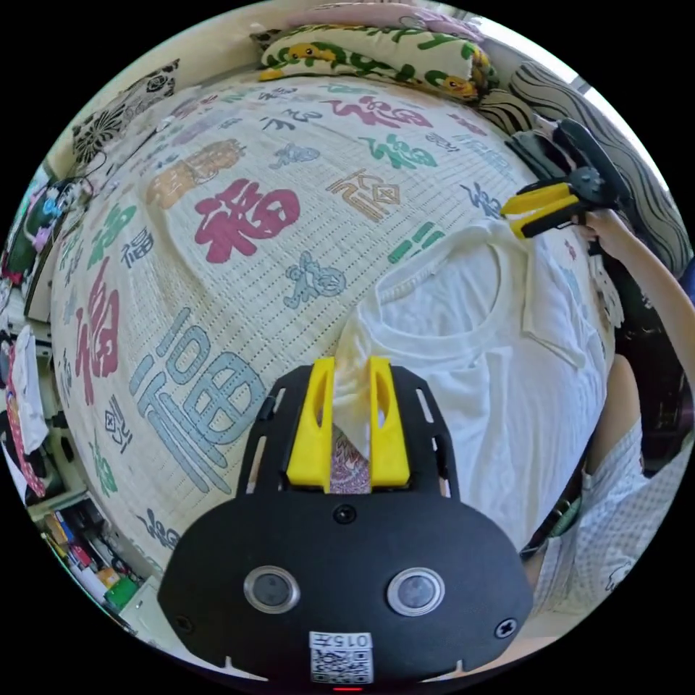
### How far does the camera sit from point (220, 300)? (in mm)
That's 175 millimeters.

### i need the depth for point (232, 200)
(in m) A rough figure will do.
0.19 meters from the camera.

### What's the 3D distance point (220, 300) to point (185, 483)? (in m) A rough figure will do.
Straight line: 0.20 meters.

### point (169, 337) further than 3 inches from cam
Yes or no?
Yes.

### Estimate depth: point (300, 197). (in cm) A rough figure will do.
About 20 centimeters.

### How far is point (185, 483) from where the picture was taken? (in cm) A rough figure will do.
15 centimeters.

